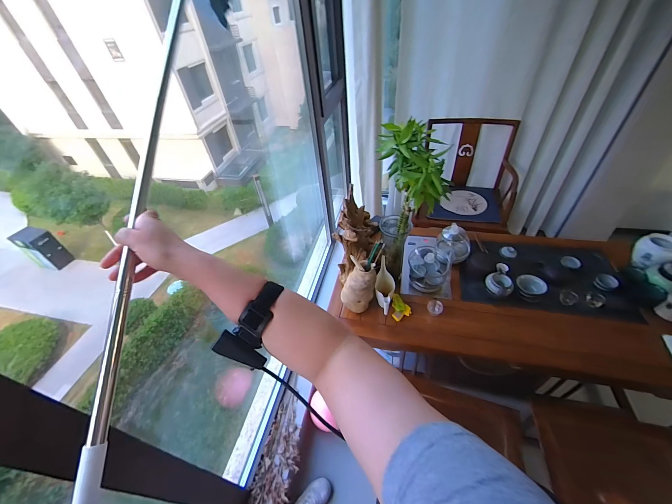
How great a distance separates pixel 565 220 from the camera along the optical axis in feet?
6.101

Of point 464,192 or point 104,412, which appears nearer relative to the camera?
point 104,412

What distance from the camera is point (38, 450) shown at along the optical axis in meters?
0.418

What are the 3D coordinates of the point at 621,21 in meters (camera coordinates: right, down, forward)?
(1.344, -1.085, 1.331)

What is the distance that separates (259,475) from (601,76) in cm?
249.1

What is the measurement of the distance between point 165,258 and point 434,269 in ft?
3.254

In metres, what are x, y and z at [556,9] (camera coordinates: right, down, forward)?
(1.020, -1.122, 1.305)

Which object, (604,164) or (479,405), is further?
(604,164)

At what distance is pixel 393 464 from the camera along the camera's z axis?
0.765 feet

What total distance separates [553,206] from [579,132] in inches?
18.51

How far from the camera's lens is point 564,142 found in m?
1.656

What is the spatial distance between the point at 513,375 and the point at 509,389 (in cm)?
9.3

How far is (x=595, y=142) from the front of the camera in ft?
5.152

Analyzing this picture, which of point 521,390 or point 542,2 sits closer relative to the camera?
point 521,390

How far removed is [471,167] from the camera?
1.928 meters

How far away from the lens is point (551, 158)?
5.661ft

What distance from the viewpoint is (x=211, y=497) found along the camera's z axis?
102.0 centimetres

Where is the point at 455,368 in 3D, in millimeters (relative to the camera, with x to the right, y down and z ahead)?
(587, 571, 1385)

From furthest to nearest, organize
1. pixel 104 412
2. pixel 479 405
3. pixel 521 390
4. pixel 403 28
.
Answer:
pixel 403 28 → pixel 521 390 → pixel 479 405 → pixel 104 412

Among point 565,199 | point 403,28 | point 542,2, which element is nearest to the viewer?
point 542,2

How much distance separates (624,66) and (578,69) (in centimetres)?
18.8

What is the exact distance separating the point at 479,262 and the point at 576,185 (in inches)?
43.27

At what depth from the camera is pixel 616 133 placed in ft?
4.881
